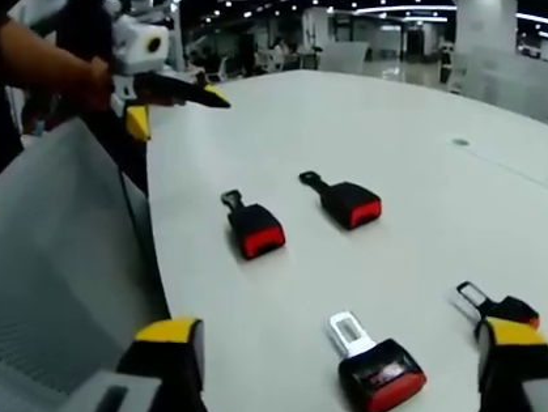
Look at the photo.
Operator: Find the difference in distance from the camera, the point at (540, 139) versus the point at (302, 369). Measure in centimeters. Return JSON.
Robot: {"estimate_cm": 32.0}
Operator: Taking depth into account, what's the distance between the point at (540, 139) and the point at (318, 306) (centimeters)? Return JSON.
Robot: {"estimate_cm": 82.1}
Operator: please estimate depth for the point at (318, 306)
Measure in centimeters. Return JSON.
Robot: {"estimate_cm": 23.0}
Operator: For this image, determine the depth of the point at (275, 238). Measure in centimeters. Return JSON.
Robot: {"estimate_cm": 28.8}
Operator: With the point at (207, 406) as zero, what's the depth of the point at (242, 195) (centimeters)? Return JSON.
Robot: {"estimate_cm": 24.4}
Operator: Need depth of the point at (279, 88) from the camera. Measure in centimeters. Return JSON.
Robot: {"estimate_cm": 119.1}
Operator: Not the pixel distance, the real one: how far is the point at (302, 369) from the point at (275, 238) (centimeters)? Return JSON.
Robot: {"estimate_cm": 13.9}
Operator: How long would a straight line from the point at (207, 406) to the point at (279, 88) be (centimeters)? Return JSON.
Robot: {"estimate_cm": 123.5}
